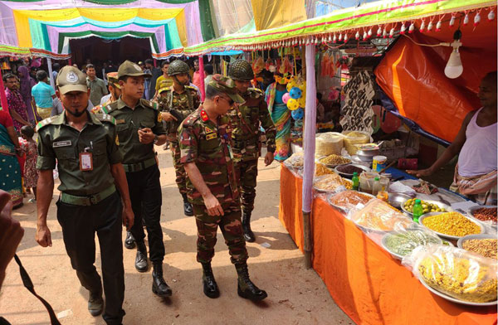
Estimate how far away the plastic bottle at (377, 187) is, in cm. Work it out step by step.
Edge pixels: (377, 176), (376, 195)
Actual size ≈ 19.0 cm
Size in pixels = √((377 - 376)² + (195 - 176)²) = 19 px
Focal length ≈ 330 px
Depth = focal length · actual size / size in pixels = 330 · 19.0 / 19 = 330.0 cm
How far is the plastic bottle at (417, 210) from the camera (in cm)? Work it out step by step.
Edge pixels: (417, 198), (417, 222)
Actual size ≈ 19.7 cm
Size in pixels = 222 - 198 = 24 px
Depth = focal length · actual size / size in pixels = 330 · 19.7 / 24 = 270.9 cm
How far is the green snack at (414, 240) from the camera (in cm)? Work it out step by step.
Edge pixels: (384, 248), (440, 238)
Actual size ≈ 39.8 cm
Size in pixels = √((440 - 384)² + (248 - 238)²) = 57 px
Depth = focal length · actual size / size in pixels = 330 · 39.8 / 57 = 230.4 cm
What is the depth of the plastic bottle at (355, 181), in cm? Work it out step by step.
Edge pixels: (355, 171), (355, 190)
Actual size ≈ 18.7 cm
Size in pixels = 190 - 171 = 19 px
Depth = focal length · actual size / size in pixels = 330 · 18.7 / 19 = 324.8 cm
